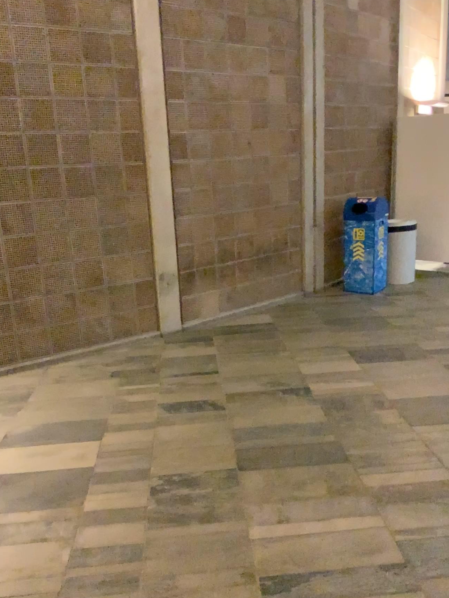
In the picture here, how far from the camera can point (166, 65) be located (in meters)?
4.68

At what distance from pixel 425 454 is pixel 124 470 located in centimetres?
159

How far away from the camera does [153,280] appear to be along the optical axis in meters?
4.94

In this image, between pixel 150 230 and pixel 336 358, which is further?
pixel 150 230

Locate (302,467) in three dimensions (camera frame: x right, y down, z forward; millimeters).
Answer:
(404, 878, 2903)

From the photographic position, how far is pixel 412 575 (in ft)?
7.09

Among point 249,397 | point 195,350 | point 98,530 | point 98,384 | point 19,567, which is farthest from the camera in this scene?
point 195,350

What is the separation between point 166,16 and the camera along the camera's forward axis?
4.60 m

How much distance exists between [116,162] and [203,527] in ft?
10.2

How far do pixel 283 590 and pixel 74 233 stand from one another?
3238 millimetres

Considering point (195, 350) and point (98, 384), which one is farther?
point (195, 350)

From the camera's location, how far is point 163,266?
4.95m

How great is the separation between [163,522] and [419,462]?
4.38 feet

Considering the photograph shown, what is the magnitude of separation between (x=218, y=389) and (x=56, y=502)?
1453mm

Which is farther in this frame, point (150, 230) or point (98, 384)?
point (150, 230)

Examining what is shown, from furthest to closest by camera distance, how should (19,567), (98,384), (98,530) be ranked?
(98,384)
(98,530)
(19,567)

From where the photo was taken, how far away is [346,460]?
9.67 ft

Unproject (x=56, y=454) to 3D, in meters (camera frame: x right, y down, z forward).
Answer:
(-0.94, 0.87, 3.15)

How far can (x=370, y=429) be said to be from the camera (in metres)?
3.25

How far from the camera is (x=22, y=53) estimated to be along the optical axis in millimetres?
4005

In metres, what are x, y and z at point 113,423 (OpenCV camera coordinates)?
(-0.69, 0.78, 3.48)

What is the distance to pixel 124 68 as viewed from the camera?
14.6 ft

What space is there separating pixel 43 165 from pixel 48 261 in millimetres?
755
